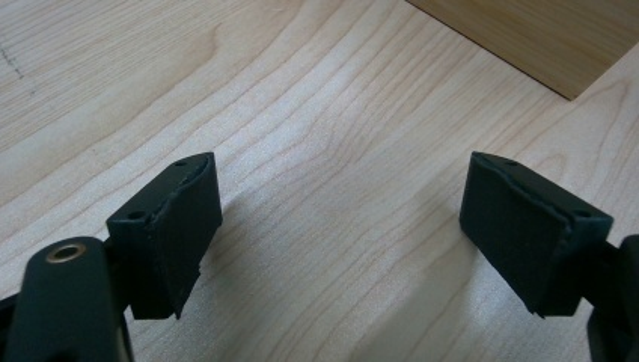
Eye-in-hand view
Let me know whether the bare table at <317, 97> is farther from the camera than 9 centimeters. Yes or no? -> yes
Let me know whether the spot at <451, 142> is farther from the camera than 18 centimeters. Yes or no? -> no
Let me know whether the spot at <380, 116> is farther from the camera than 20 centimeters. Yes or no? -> no
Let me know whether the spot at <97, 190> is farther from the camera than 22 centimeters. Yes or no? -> no
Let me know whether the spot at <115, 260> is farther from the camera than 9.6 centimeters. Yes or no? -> no
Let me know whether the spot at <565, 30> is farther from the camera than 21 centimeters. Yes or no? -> no
